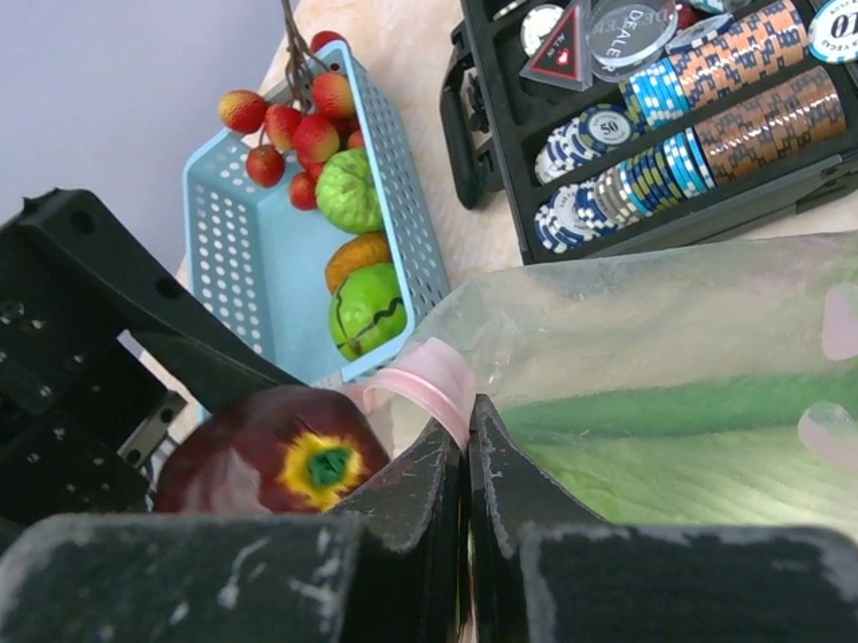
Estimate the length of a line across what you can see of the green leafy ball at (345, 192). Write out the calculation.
Actual size ≈ 6.5 cm
Edge pixels: (337, 153), (354, 233)
Size in pixels = √((354 - 337)² + (233 - 153)²) = 82 px
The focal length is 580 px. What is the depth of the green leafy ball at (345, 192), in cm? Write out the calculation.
Distance = focal length · actual size / size in pixels = 580 · 6.5 / 82 = 46.0 cm
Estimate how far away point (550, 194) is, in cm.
37.9
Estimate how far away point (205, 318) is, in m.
0.20
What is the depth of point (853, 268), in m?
0.28
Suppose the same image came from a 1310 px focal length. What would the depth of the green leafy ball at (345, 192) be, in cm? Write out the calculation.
Distance = focal length · actual size / size in pixels = 1310 · 6.5 / 82 = 103.8 cm
